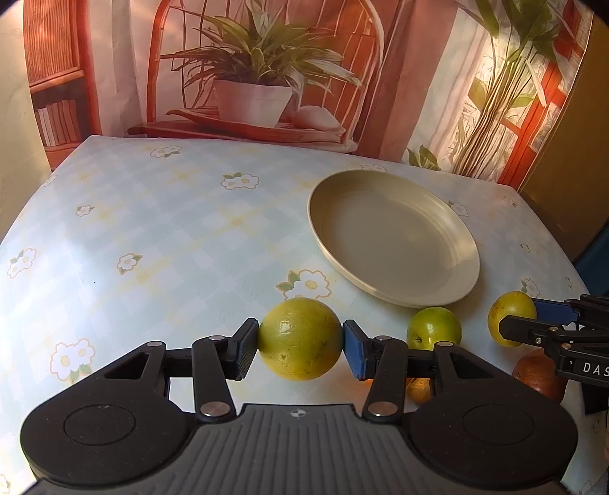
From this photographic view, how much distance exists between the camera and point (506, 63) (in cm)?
36.3

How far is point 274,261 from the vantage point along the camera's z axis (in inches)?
10.08

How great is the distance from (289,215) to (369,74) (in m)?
0.333

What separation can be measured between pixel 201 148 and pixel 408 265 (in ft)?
1.037

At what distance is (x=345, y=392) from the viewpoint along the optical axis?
187 millimetres

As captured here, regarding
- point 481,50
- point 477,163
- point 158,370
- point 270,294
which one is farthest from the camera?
point 477,163

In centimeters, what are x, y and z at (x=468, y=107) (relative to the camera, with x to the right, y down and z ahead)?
(35.6, -31.7, 46.2)

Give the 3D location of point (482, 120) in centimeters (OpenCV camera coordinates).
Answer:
(40.1, -30.0, 47.8)

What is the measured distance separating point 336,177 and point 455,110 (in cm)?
38.5

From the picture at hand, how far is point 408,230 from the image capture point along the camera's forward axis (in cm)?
30.9

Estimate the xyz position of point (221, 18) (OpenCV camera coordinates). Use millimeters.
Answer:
(-126, -388, 327)

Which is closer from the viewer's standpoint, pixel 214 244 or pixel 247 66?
pixel 214 244

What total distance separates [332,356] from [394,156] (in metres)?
0.546

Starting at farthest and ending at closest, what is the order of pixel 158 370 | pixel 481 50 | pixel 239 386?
pixel 481 50 > pixel 239 386 > pixel 158 370

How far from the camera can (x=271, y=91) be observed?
43.9 cm

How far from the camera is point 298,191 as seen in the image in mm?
331

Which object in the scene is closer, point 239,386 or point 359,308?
point 239,386

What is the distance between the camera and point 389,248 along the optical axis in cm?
28.5

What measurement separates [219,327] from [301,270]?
8.9cm

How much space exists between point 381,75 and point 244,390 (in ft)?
1.700

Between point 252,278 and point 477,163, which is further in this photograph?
point 477,163

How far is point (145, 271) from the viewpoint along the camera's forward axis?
226mm

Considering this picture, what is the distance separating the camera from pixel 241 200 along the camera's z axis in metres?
0.306
